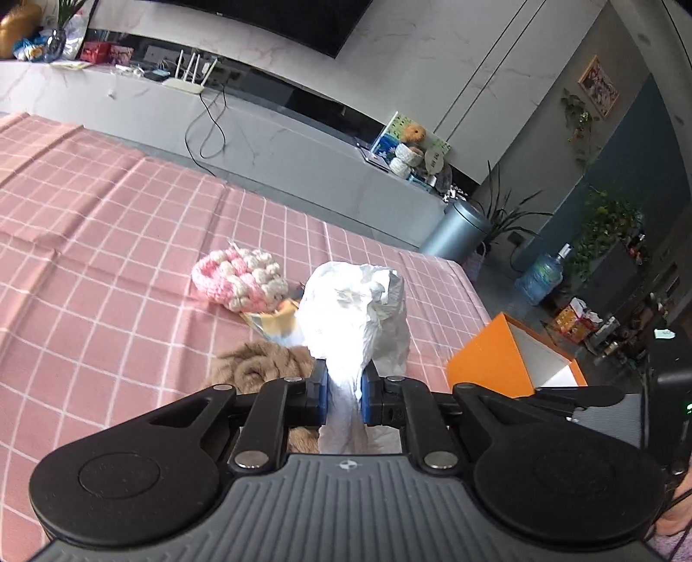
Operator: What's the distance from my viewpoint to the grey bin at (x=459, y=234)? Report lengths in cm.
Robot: Approximately 156.6 centimetres.
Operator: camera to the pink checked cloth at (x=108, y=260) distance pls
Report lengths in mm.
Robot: Approximately 280 millimetres.
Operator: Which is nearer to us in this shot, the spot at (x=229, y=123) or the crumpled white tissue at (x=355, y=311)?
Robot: The crumpled white tissue at (x=355, y=311).
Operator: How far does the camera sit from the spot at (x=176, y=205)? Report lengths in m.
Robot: Approximately 0.403 metres.
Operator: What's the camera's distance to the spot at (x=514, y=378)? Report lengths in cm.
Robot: Approximately 31.8 centimetres.
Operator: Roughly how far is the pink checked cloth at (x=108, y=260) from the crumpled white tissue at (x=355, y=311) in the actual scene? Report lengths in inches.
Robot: Approximately 12.1 inches.
